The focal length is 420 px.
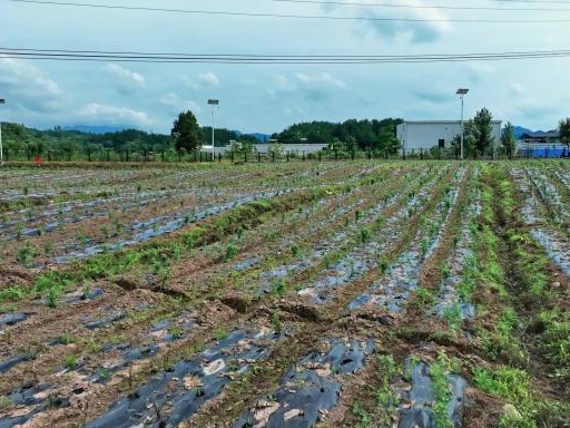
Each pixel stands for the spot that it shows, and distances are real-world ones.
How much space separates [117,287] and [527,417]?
5602 mm

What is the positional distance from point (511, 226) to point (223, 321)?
9526 millimetres

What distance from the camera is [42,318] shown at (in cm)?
546

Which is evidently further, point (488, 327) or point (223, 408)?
point (488, 327)

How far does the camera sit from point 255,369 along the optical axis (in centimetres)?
428

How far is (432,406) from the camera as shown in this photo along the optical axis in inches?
143

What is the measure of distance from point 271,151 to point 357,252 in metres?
43.3

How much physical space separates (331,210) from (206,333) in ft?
29.6

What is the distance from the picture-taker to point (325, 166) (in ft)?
100

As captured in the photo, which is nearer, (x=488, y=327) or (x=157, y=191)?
(x=488, y=327)

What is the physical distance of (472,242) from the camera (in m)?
9.63

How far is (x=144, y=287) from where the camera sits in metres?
6.65

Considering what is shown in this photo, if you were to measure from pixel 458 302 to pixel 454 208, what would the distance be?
28.5 ft

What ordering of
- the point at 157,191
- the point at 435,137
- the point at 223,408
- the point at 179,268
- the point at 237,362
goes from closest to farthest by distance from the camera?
the point at 223,408 → the point at 237,362 → the point at 179,268 → the point at 157,191 → the point at 435,137

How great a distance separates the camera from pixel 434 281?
6954 millimetres

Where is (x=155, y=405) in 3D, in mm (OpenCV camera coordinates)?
(-1095, 1614, 3625)

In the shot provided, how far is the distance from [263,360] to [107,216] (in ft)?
26.8

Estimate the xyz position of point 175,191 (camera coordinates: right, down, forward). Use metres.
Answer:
(-4.34, -0.91, 16.99)

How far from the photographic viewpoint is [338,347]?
15.3 feet

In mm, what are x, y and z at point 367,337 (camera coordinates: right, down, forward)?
(972, 1439, 4942)

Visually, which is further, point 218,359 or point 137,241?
point 137,241

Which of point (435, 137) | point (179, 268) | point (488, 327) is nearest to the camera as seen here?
point (488, 327)

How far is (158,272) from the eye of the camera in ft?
23.4
